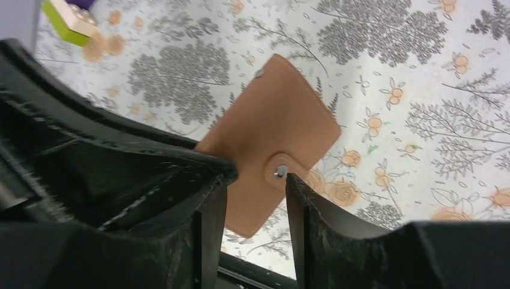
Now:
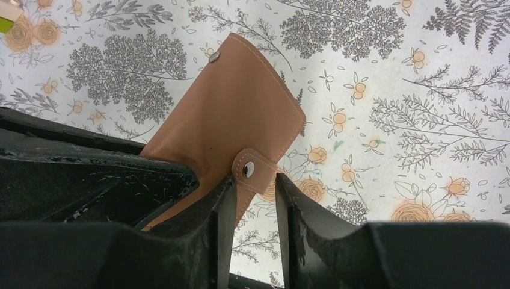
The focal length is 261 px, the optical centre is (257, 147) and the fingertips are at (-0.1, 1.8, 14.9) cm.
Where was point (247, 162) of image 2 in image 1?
[280, 165]
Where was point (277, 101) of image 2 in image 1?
[312, 112]
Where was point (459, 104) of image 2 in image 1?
[507, 110]
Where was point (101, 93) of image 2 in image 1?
[155, 97]
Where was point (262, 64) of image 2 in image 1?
[300, 81]
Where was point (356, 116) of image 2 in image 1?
[392, 121]
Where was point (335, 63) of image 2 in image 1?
[372, 69]
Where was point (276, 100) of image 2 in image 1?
[311, 111]
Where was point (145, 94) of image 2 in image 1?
[192, 98]
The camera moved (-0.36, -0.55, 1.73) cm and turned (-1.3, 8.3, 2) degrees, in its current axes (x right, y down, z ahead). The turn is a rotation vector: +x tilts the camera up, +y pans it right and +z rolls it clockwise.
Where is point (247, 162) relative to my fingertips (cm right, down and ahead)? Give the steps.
Same point in image 1: (280, 165)
Lens distortion: small
Corrected for the turn = (280, 165) rotated by (1.3, -8.3, -2) degrees = (243, 159)
Disparity in x = 243 - 247 = -4 px, too small to triangulate
Depth by eye ~ 14.3 cm
Right of the camera = (x - centre x) * depth / focal length = (247 - 257) * 14.3 / 261 = -0.5 cm
Down from the camera = (y - centre y) * depth / focal length = (162 - 147) * 14.3 / 261 = 0.8 cm
From the fingertips = (right, down, depth) - fingertips = (-0.5, 0.8, 14.3) - (-0.1, 1.8, 14.9) = (-0.4, -1.0, -0.6) cm
If I closed now, would that point be between the fingertips? maybe
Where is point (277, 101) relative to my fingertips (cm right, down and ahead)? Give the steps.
Same point in image 1: (312, 112)
Lens distortion: small
Corrected for the turn = (312, 112) rotated by (1.3, -8.3, -2) degrees = (272, 105)
Disparity in x = 272 - 277 = -5 px, too small to triangulate
Depth by eye ~ 14.4 cm
Right of the camera = (x - centre x) * depth / focal length = (277 - 257) * 14.4 / 261 = 1.1 cm
Down from the camera = (y - centre y) * depth / focal length = (101 - 147) * 14.4 / 261 = -2.5 cm
From the fingertips = (right, down, depth) - fingertips = (1.1, -2.5, 14.4) - (-0.1, 1.8, 14.9) = (1.2, -4.3, -0.5) cm
If I closed now, would that point be between the fingertips? no
